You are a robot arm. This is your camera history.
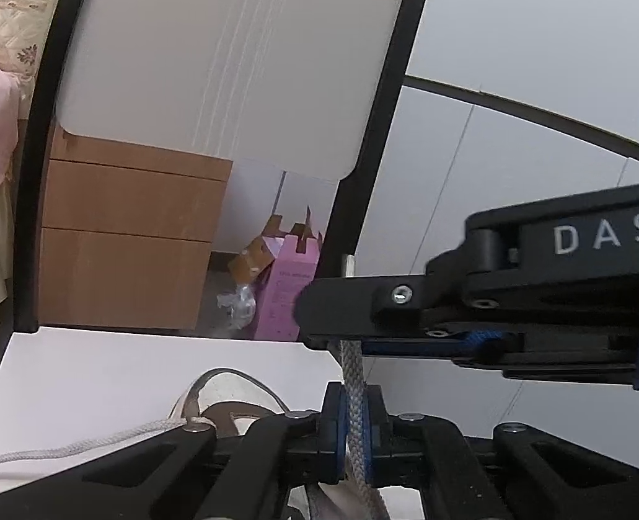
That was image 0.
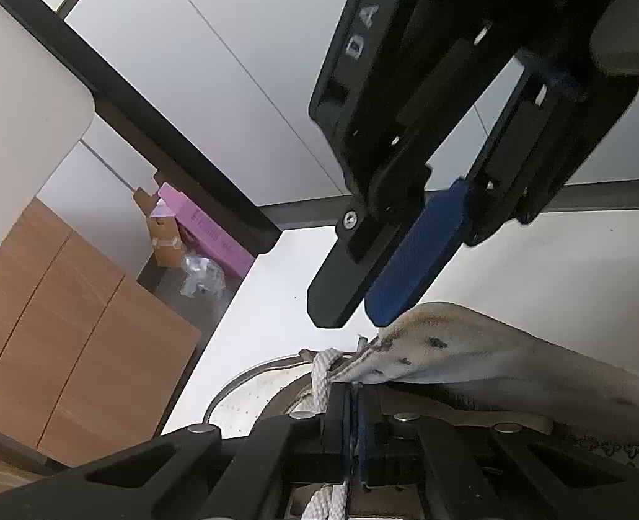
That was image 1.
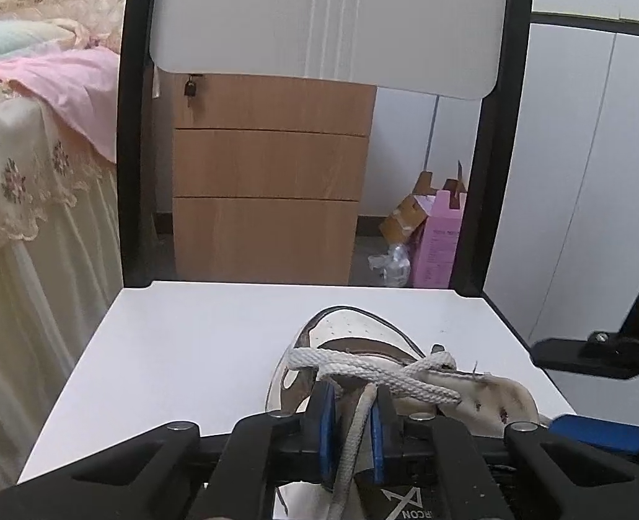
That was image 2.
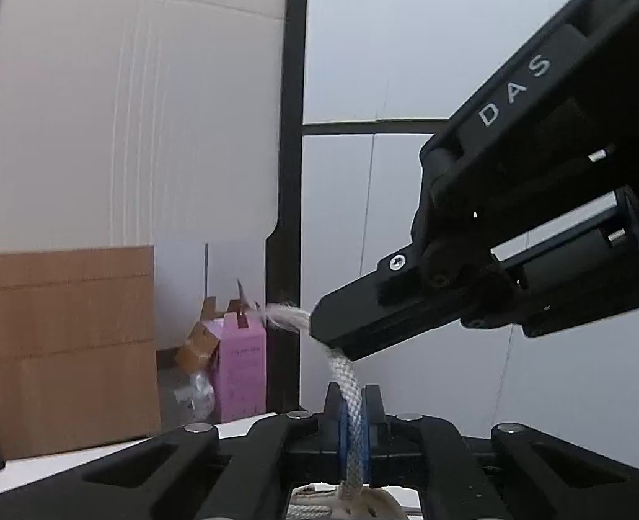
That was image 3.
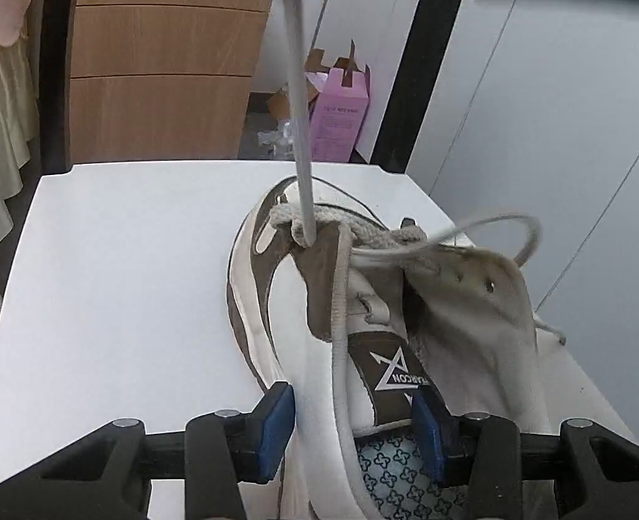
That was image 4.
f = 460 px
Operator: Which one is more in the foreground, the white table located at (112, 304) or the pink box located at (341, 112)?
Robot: the white table
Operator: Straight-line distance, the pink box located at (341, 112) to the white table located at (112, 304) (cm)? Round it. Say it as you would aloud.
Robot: ninety-three centimetres
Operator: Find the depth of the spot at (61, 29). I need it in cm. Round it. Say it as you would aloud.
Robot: twenty-seven centimetres
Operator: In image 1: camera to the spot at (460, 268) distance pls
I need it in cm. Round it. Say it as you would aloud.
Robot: twenty-seven centimetres
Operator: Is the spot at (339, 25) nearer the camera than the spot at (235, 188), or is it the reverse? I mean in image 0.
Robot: the spot at (339, 25)
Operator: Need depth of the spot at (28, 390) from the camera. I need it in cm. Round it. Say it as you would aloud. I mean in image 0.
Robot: thirty-one centimetres
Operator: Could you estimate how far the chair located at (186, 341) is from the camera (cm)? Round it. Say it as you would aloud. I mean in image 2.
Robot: thirty-three centimetres
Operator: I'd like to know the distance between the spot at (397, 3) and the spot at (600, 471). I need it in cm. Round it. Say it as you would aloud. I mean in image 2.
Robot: thirty-seven centimetres
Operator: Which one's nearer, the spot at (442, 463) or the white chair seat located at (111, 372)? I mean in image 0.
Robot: the spot at (442, 463)
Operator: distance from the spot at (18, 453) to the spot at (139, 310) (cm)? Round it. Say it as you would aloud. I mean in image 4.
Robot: eleven centimetres
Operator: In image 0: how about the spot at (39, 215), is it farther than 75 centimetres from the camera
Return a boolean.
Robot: false
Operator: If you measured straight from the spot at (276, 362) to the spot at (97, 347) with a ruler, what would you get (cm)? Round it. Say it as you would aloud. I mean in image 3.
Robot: fifty-eight centimetres
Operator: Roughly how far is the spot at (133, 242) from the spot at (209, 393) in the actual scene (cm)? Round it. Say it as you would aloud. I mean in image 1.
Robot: one hundred thirteen centimetres
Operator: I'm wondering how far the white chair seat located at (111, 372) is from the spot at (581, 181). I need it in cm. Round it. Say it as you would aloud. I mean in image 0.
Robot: sixty-five centimetres
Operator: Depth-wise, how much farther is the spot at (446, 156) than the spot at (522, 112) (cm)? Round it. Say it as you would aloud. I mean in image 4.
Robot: eighteen centimetres
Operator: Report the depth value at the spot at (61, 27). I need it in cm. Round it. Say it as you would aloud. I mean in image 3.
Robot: thirty-two centimetres
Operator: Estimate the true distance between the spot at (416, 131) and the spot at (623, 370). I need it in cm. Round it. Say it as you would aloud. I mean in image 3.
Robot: fifty-two centimetres
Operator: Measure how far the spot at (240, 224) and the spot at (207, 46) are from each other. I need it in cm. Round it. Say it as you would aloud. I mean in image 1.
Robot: fifty centimetres
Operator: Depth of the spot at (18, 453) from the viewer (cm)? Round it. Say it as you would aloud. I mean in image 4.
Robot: sixteen centimetres
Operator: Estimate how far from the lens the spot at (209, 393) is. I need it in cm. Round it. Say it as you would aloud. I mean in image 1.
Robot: thirty-three centimetres
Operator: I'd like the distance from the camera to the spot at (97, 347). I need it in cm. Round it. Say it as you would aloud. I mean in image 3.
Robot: eighty-eight centimetres
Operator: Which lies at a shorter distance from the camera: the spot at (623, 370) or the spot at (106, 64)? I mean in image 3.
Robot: the spot at (106, 64)
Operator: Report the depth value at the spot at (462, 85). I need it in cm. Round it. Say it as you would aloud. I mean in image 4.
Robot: eighty-two centimetres
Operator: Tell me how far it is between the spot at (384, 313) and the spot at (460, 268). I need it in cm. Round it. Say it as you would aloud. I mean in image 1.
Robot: twelve centimetres
